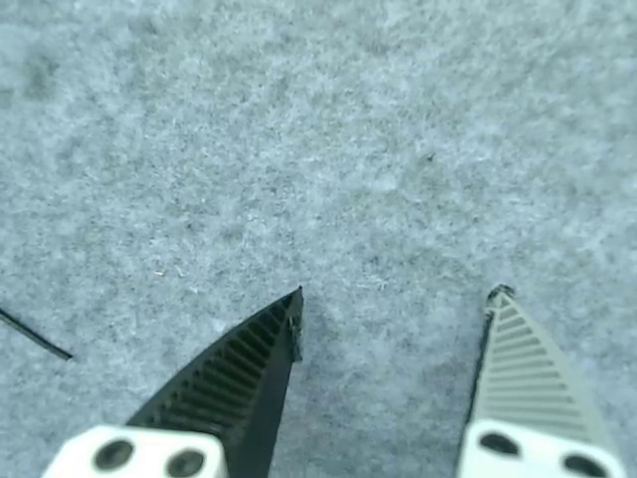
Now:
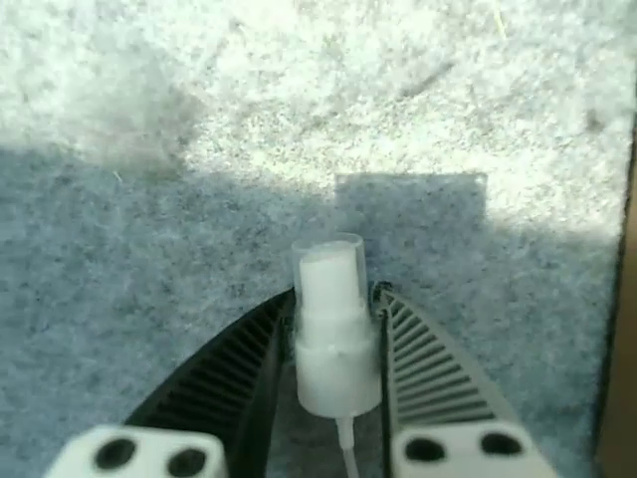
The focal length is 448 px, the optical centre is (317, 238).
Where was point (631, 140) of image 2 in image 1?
out of view
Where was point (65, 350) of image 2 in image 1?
[245, 41]
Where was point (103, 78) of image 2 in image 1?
out of view
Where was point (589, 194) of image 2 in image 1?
out of view
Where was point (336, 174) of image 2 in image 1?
out of view
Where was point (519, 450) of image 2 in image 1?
on the gripper
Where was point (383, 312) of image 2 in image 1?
on the gripper
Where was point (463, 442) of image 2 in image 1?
on the gripper
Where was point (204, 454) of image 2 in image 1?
on the gripper
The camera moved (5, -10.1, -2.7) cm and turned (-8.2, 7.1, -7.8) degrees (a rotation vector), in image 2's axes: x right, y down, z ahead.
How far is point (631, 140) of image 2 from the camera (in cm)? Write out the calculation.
Match in image 1: out of view, so can't triangulate
Estimated depth ~ 10.3 cm
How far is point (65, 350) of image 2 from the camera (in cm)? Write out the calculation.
Match in image 1: (245, 41)
Lens distortion: small
With the camera's turn undone = (245, 41) rotated by (8.2, -7.1, 7.8) degrees = (214, -61)
Shift in y = -61 - 350 = -411 px
Pixels from centre = -61 - 238 = -299 px
Depth = (focal length * move down - pixels from centre * move ahead) / shift = (448 * (-10.1) - (-299) * (-2.7)) / (-411) = (-4524.8 - 807.3) / (-411) = -5332.1 / (-411) = 13.0 cm
